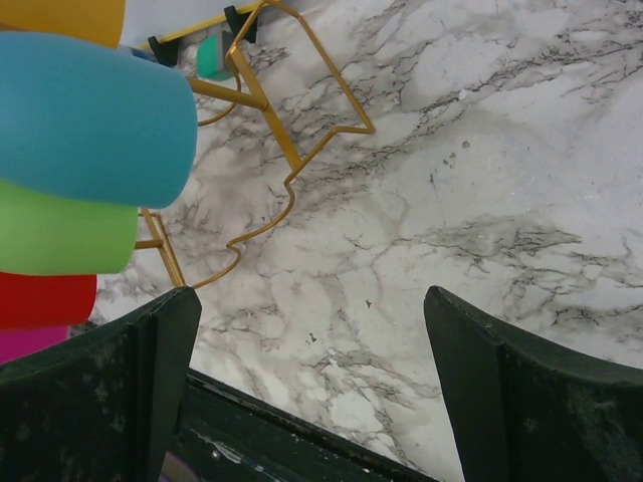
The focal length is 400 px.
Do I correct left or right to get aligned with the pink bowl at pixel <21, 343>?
left
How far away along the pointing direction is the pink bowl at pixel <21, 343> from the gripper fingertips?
6.0cm
